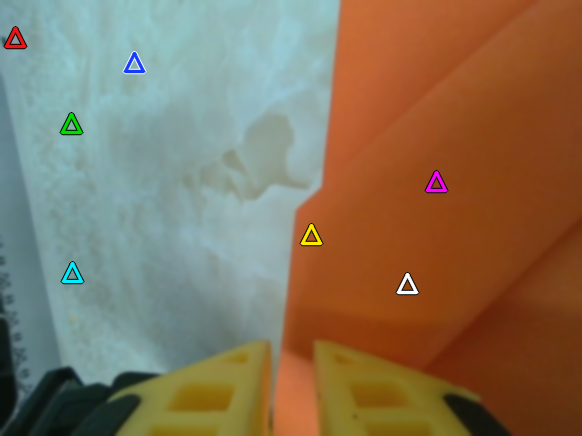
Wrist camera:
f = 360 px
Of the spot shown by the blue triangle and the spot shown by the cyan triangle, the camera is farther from the spot shown by the cyan triangle.
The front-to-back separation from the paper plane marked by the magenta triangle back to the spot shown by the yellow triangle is 28 millimetres.
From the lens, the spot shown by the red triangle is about 367 millimetres away.
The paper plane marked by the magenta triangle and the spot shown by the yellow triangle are 41 millimetres apart.
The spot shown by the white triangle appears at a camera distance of 87 millimetres.
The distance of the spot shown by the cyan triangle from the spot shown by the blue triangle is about 266 millimetres.
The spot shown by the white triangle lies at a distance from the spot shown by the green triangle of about 292 millimetres.
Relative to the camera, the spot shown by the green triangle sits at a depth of 278 millimetres.
